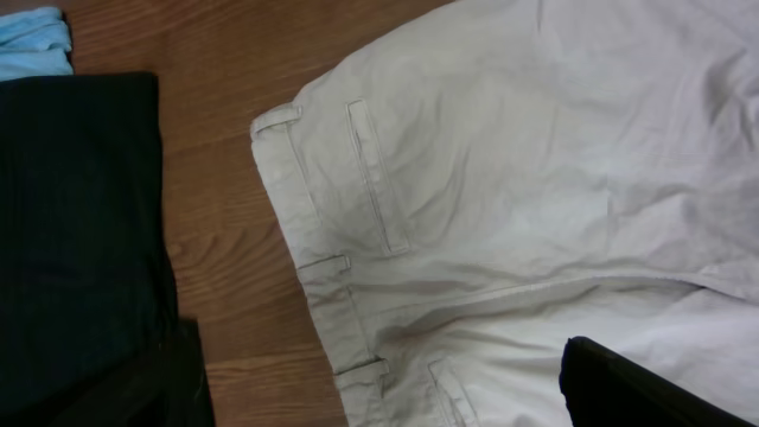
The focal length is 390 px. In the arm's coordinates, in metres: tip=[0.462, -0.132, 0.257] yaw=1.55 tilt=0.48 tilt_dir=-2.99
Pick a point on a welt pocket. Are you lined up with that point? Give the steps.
Welt pocket: pixel (364, 140)
Spot straight below the gripper: (404, 256)
Gap right in the picture ≈ -0.038 m
Gap up in the picture ≈ 0.108 m
Picture right, in the arm's axes = (cos(yaw), sin(yaw)) = (cos(1.55), sin(1.55)) = (0.021, 1.000)
Picture up, in the arm's axes = (-sin(yaw), cos(yaw)) = (-1.000, 0.021)
Move = gap right × picture right + gap up × picture up = -0.038 × (0.021, 1.000) + 0.108 × (-1.000, 0.021) = (-0.109, -0.036) m
New position = tip + move = (0.462, -0.132) + (-0.109, -0.036) = (0.353, -0.168) m
Distance to move = √((-0.109)² + (-0.036)²) = 0.115 m
Lined up (within 0.02 m)? 0.115 ≥ 0.02, so no
